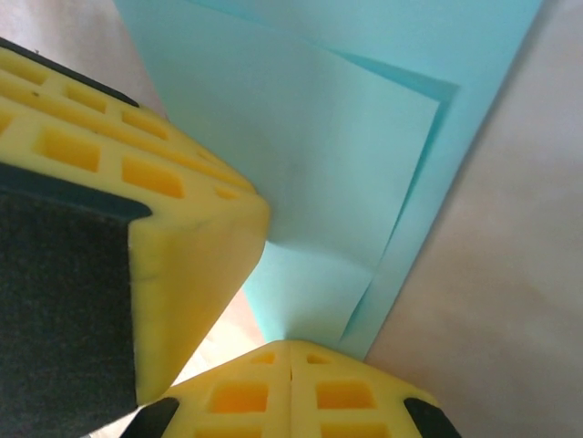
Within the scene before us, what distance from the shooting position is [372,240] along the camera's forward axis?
2.77 inches

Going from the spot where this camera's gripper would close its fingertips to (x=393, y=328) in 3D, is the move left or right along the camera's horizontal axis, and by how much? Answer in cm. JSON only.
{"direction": "right", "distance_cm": 2.0}

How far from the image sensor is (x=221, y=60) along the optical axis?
0.078 meters

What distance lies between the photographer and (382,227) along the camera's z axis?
0.224ft

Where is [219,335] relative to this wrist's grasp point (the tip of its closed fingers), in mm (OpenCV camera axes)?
(-22, -1, 15)

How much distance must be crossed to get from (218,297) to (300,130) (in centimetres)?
3.6

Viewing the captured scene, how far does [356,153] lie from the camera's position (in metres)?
0.067

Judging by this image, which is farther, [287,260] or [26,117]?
[287,260]

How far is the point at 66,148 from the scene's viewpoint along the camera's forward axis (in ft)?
0.175

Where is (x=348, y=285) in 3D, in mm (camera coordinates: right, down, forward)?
(12, 13, 77)

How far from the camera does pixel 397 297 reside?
0.232 ft

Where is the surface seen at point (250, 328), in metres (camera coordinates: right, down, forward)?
(-0.011, 0.029, 0.099)

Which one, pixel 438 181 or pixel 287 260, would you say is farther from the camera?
pixel 287 260

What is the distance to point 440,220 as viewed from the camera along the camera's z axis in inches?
2.43

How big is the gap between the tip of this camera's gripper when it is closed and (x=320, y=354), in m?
0.015

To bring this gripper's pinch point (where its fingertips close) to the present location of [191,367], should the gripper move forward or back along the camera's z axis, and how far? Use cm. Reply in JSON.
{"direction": "forward", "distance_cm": 2.9}

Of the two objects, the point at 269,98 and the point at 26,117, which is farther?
the point at 269,98

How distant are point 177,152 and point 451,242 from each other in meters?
0.056

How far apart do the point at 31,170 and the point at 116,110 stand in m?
0.038

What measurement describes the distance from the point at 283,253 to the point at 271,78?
0.125 feet

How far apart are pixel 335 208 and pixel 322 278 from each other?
0.056ft

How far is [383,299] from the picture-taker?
7.3 cm

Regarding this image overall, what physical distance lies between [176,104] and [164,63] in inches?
0.39

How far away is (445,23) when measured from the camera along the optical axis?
0.053 m

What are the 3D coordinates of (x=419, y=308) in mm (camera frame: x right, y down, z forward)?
(25, 16, 69)
